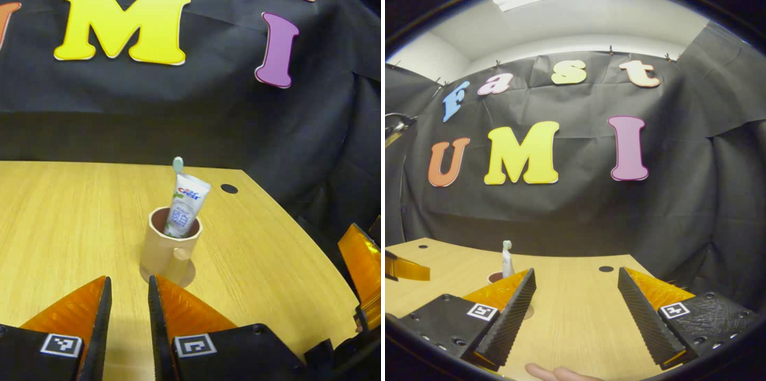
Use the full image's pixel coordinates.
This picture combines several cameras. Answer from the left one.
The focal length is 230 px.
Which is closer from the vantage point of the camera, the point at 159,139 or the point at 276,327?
the point at 276,327

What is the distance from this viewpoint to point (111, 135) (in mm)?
516

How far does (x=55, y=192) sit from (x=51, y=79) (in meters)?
0.31

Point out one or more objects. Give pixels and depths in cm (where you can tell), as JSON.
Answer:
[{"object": "round coaster", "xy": [186, 278], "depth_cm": 30.6}, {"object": "white toothpaste tube", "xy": [186, 208]}, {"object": "beige cup", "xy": [168, 252], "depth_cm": 26.2}]

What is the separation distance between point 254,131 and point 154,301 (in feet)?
2.02

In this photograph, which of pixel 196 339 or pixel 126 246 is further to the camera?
pixel 126 246

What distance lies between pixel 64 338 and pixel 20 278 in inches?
9.90

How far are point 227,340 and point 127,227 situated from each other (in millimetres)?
333

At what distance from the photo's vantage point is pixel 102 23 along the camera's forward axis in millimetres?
336

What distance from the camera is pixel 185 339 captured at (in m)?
0.07

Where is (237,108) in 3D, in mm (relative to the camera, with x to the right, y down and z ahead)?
(140, -249, 559)

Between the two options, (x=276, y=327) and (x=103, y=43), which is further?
(x=103, y=43)

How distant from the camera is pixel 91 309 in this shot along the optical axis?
8.6 cm

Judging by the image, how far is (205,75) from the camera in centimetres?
47.7

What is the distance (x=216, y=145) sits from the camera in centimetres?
61.0

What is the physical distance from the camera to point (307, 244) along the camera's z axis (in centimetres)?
44.5

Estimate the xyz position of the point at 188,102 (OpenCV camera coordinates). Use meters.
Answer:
(0.007, -0.247, 0.511)

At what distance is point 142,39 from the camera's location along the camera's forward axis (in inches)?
15.17
